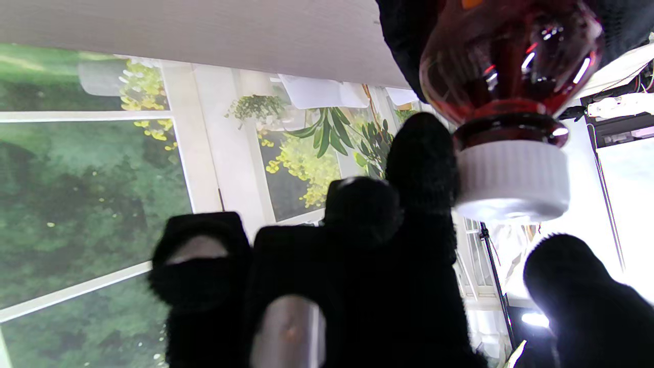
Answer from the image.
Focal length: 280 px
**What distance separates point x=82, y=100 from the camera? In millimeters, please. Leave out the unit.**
350

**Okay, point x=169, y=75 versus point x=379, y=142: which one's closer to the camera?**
point x=169, y=75

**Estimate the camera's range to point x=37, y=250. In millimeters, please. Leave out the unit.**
304

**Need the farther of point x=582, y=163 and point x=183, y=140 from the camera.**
point x=582, y=163

